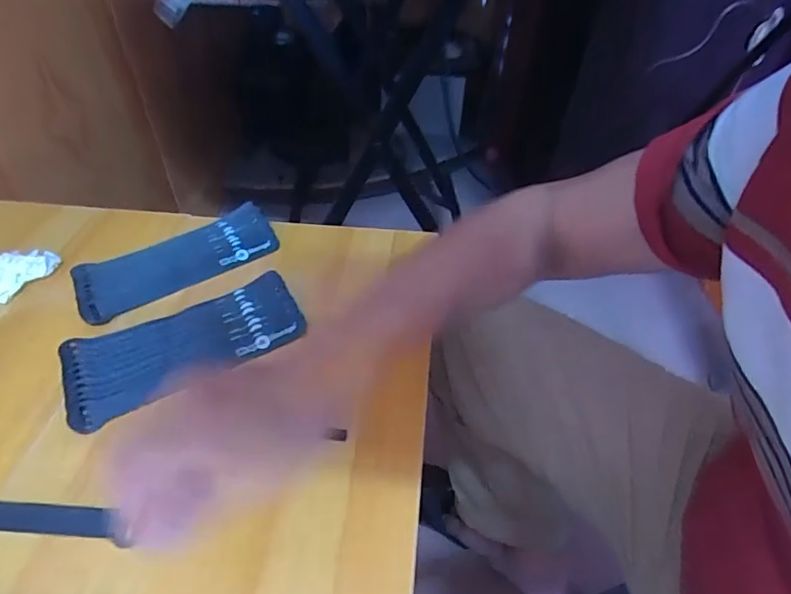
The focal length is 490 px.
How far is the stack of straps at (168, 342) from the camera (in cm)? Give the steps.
Endpoints: (63, 394), (289, 291)
Physical size ~ 22.3 cm
Apparent size = sqrt((289 - 63)**2 + (394 - 291)**2) = 248 px
Depth = focal length * physical size / apparent size = 490 * 22.3 / 248 = 44.1 cm
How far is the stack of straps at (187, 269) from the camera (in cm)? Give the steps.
Endpoints: (76, 299), (272, 228)
Physical size ~ 22.2 cm
Apparent size = sqrt((272 - 76)**2 + (299 - 228)**2) = 208 px
Depth = focal length * physical size / apparent size = 490 * 22.2 / 208 = 52.3 cm
